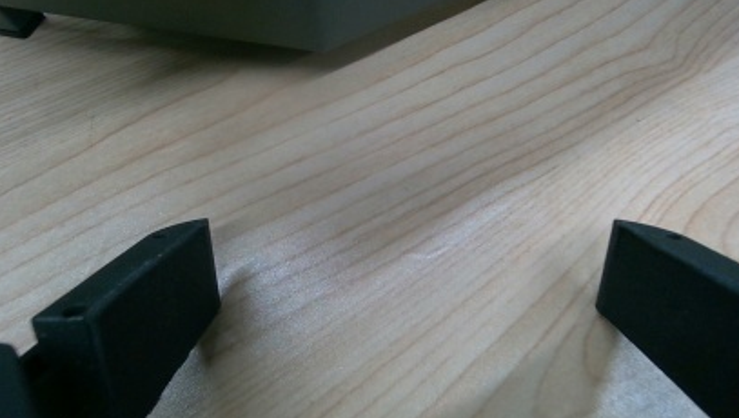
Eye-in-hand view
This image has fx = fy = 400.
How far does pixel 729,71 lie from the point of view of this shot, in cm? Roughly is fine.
Around 15 cm.
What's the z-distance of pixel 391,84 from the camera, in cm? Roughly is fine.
Around 14 cm.
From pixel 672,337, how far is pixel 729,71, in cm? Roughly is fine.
Around 13 cm.
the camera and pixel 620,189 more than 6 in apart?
No.
